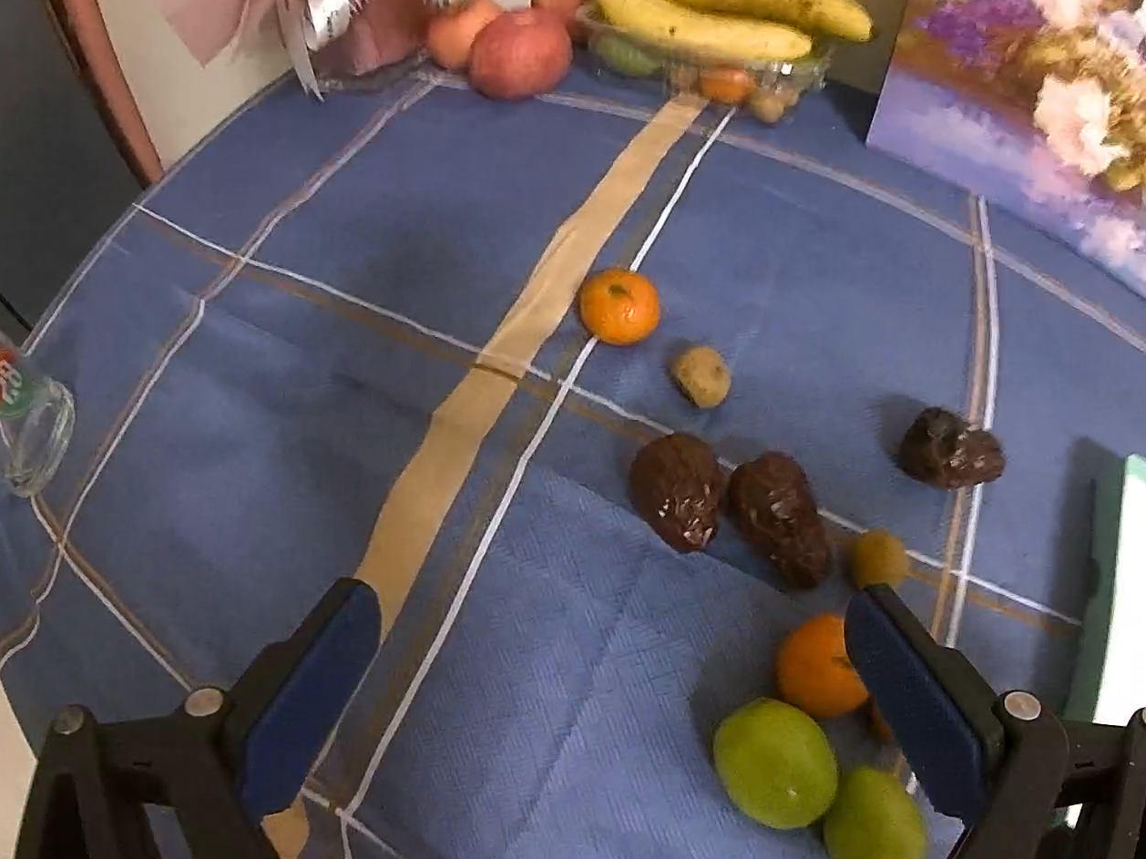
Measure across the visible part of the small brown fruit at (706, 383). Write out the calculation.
Physical size ≈ 2.8 cm
Edge pixels: (684, 348), (720, 404)
Apparent size = sqrt((720 - 684)^2 + (404 - 348)^2) = 67 px
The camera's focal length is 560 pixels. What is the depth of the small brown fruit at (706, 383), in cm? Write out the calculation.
Depth = focal length * physical size / apparent size = 560 * 2.8 / 67 = 23.4 cm
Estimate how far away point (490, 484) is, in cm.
22.7
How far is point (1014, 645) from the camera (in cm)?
19.0
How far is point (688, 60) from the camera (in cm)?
34.2
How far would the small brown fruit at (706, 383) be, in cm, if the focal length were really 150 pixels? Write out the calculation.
Depth = focal length * physical size / apparent size = 150 * 2.8 / 67 = 6.3 cm
